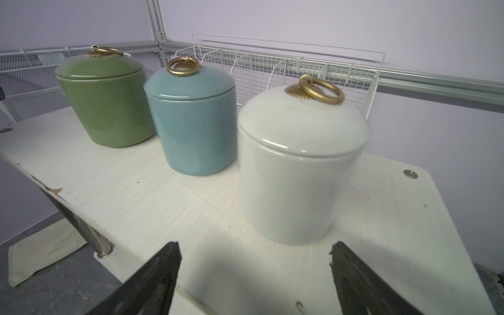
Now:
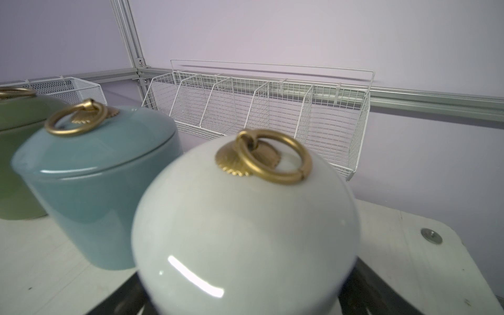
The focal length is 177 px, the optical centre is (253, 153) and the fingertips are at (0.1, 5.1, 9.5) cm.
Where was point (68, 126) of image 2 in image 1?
[178, 70]
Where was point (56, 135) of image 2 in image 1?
[173, 74]
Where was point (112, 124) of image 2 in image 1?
[202, 72]
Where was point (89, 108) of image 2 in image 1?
[186, 61]
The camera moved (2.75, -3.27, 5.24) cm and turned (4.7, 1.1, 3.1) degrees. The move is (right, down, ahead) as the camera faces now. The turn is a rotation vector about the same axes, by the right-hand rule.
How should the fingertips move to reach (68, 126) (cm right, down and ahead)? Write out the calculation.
Match in image 1: (178, 70)
Lens distortion: small
With the camera's turn undone = (178, 70) rotated by (-4.7, -1.1, -3.1) degrees = (173, 91)
Disparity in x = 173 − 68 = 105 px
Pixels from centre = 173 − 253 = -80 px
Depth = (focal length × move right − pixels from centre × move ahead) ÷ disparity = (177 × 2.75 − (-80) × 5.24) ÷ 105 = (486.75 − (-419.2)) ÷ 105 = 905.95 ÷ 105 = 8.6 cm
Right of the camera = (x − centre x) × depth ÷ focal length = (68 − 253) × 8.6 ÷ 177 = -9.0 cm
Down from the camera = (y − centre y) × depth ÷ focal length = (126 − 153) × 8.6 ÷ 177 = -1.3 cm
Offset = (right, down, depth) − fingertips = (-9.0, -1.3, 8.6) − (0.1, 5.1, 9.5) = (-9.1, -6.4, -0.9) cm
If I closed now, would that point be between the fingertips? no
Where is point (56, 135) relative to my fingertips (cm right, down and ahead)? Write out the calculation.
Match in image 1: (173, 74)
Lens distortion: small
With the camera's turn undone = (173, 74) rotated by (-4.7, -1.1, -3.1) degrees = (168, 95)
Disparity in x = 168 − 56 = 112 px
Pixels from centre = 168 − 253 = -85 px
Depth = (focal length × move right − pixels from centre × move ahead) ÷ disparity = (177 × 2.75 − (-85) × 5.24) ÷ 112 = (486.75 − (-445.4)) ÷ 112 = 932.15 ÷ 112 = 8.3 cm
Right of the camera = (x − centre x) × depth ÷ focal length = (56 − 253) × 8.3 ÷ 177 = -9.2 cm
Down from the camera = (y − centre y) × depth ÷ focal length = (135 − 153) × 8.3 ÷ 177 = -0.8 cm
Offset = (right, down, depth) − fingertips = (-9.2, -0.8, 8.3) − (0.1, 5.1, 9.5) = (-9.3, -5.9, -1.2) cm
If I closed now, would that point be between the fingertips? no
